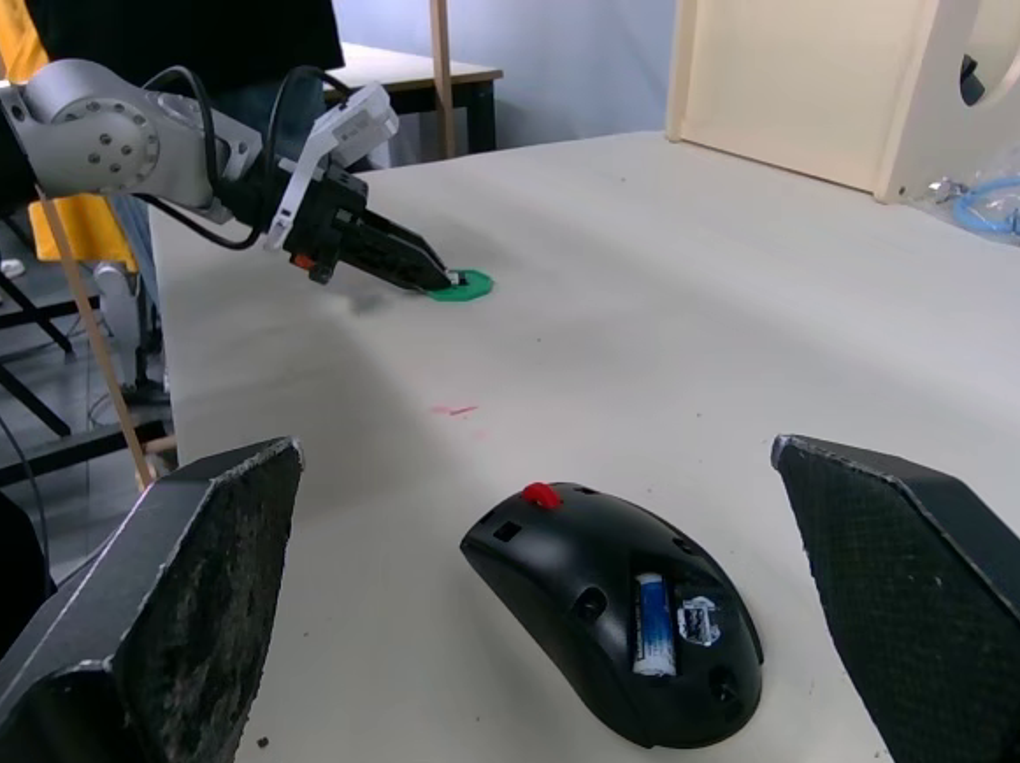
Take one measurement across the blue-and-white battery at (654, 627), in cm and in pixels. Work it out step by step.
True span ≈ 3.0 cm
Endpoints: (654, 574), (654, 676)
Span in pixels = 676 - 574 = 102 px
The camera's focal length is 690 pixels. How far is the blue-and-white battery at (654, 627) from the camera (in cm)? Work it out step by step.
Distance from the camera = focal length · true span / span in pixels = 690 · 3.0 / 102 = 20.3 cm
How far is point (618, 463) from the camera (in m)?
0.30
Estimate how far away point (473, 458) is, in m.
0.31
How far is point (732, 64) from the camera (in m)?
0.74
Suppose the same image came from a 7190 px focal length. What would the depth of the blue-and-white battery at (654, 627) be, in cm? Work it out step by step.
Distance from the camera = focal length · true span / span in pixels = 7190 · 3.0 / 102 = 211.5 cm
